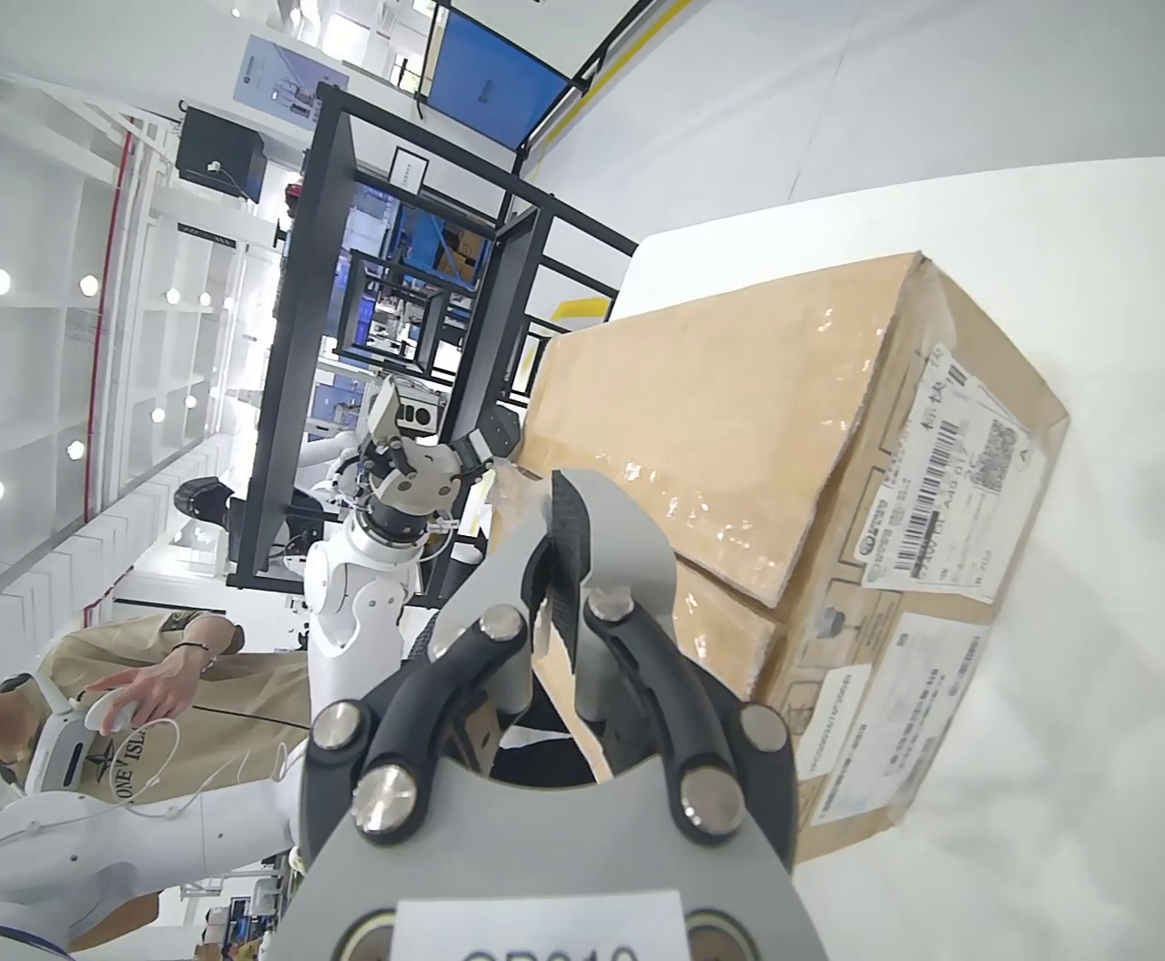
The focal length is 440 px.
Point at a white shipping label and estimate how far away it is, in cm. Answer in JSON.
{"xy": [946, 440], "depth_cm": 15.3}
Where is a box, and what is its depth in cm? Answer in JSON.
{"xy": [729, 410], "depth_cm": 18.4}
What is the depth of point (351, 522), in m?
0.417
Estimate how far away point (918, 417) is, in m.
0.143
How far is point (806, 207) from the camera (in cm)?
37.4
